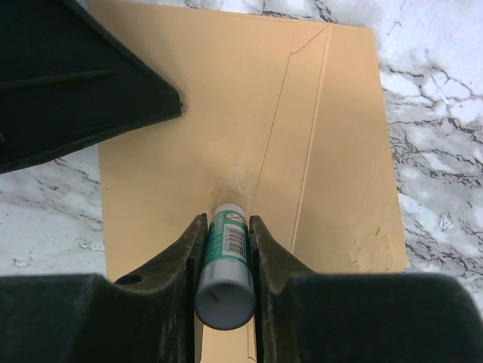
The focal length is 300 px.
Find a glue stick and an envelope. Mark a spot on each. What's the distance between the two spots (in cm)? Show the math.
Glue stick: pixel (225, 295), depth ≈ 9.3 cm
Envelope: pixel (279, 135), depth ≈ 15.0 cm
Difference across the image ≈ 6.4 cm
Depth difference = 15.0 − 9.3 = 5.7 cm
Total distance = √(difference across the image² + depth difference²) = √(6.4² + 5.7²) = 8.6 cm
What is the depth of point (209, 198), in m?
0.16
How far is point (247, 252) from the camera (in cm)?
11.5
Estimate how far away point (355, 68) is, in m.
0.14
